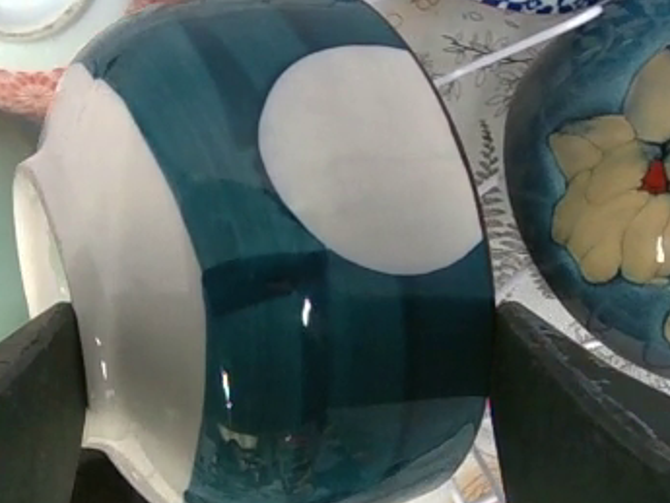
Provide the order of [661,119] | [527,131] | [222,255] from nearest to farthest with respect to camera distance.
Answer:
[222,255], [661,119], [527,131]

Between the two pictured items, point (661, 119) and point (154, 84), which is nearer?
point (154, 84)

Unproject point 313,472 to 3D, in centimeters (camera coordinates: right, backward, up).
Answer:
(-0.4, -13.7, -3.6)

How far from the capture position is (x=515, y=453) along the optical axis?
0.13m

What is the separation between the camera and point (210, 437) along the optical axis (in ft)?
0.43

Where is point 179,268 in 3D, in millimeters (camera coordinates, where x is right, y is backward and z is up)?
(-23, -125, -3)

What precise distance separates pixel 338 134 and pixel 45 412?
0.198 ft

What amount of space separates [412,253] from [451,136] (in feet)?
0.07

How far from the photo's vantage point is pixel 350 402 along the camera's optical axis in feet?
0.43

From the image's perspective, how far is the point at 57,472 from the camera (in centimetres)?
12.5

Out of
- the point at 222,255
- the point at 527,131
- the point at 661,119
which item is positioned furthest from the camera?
the point at 527,131

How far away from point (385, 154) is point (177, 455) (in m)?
0.06

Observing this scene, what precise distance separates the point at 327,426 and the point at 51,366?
0.140ft

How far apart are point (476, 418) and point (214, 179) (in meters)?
0.06

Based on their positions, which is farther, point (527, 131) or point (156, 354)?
point (527, 131)

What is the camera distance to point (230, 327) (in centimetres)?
12.4

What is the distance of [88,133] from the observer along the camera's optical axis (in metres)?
0.14

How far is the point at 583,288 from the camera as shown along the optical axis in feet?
0.76

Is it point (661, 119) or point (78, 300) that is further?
point (661, 119)

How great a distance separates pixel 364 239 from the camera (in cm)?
12.9

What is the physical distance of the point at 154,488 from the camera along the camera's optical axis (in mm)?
145

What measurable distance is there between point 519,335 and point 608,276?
0.10 meters

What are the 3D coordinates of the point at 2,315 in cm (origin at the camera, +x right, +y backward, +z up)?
(-10.9, -27.0, -2.1)
